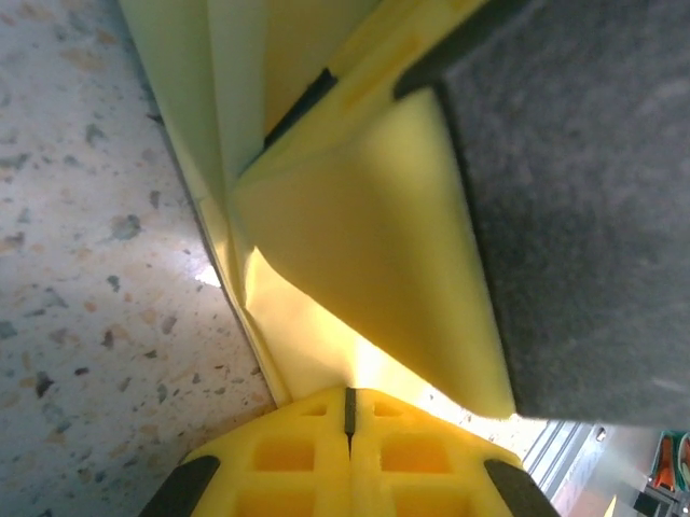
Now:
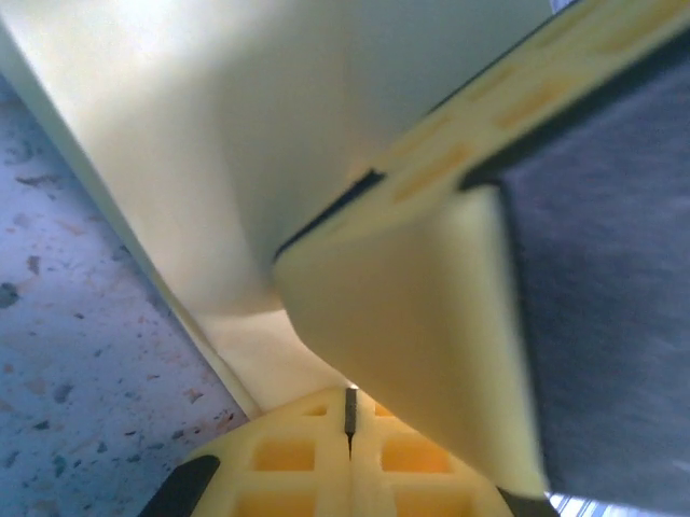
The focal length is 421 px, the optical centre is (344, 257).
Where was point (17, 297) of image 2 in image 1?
[140, 229]
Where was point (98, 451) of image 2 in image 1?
[192, 381]
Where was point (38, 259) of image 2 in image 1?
[158, 193]
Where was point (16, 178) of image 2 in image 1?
[147, 114]
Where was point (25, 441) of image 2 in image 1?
[136, 366]
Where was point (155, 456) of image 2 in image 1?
[236, 389]
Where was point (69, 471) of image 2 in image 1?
[168, 398]
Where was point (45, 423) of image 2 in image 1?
[153, 351]
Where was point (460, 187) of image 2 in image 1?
on the gripper
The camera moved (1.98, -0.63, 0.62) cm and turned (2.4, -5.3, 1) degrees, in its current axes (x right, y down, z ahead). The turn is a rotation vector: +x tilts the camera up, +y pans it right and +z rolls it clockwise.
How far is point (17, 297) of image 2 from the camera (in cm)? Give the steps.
In image 1: (140, 229)
Lens distortion: small
Without the rotation = (140, 229) rotated by (-2.4, 5.3, -1) degrees = (186, 251)
Shift in x = 186 - 17 = 169 px
Pixels from centre = 186 - 344 = -158 px
Depth = (focal length * move right - pixels from centre * move ahead) / shift = (421 * 1.98 - (-158) * 0.62) / 169 = (833.58 - (-97.96)) / 169 = 931.54 / 169 = 5.5 cm
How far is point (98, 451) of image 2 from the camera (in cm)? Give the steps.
In image 1: (192, 381)
Lens distortion: small
Without the rotation = (192, 381) rotated by (-2.4, 5.3, -1) degrees = (235, 399)
Shift in x = 235 - 98 = 137 px
Pixels from centre = 235 - 344 = -109 px
Depth = (focal length * move right - pixels from centre * move ahead) / shift = (421 * 1.98 - (-109) * 0.62) / 137 = (833.58 - (-67.58)) / 137 = 901.16 / 137 = 6.6 cm
